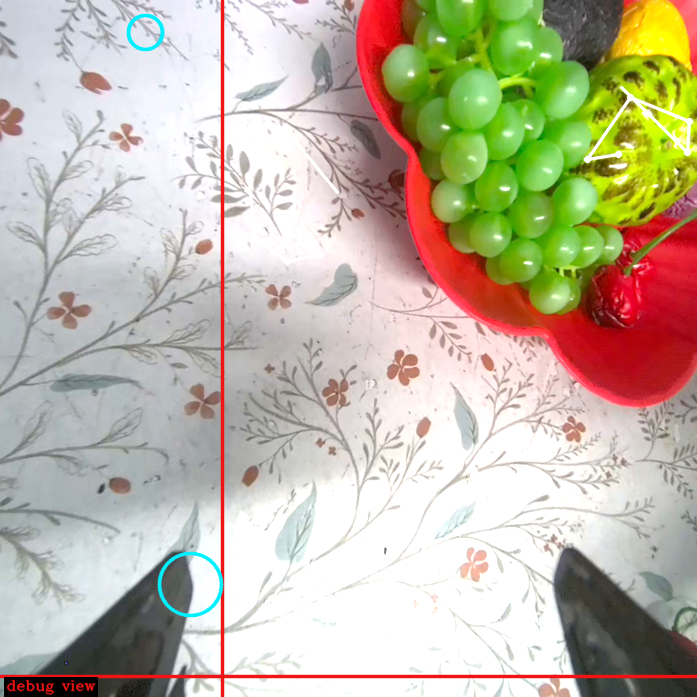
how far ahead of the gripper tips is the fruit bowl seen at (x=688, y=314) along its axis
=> about 139 mm
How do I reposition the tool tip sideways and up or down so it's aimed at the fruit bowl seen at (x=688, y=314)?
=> right: 179 mm, up: 6 mm
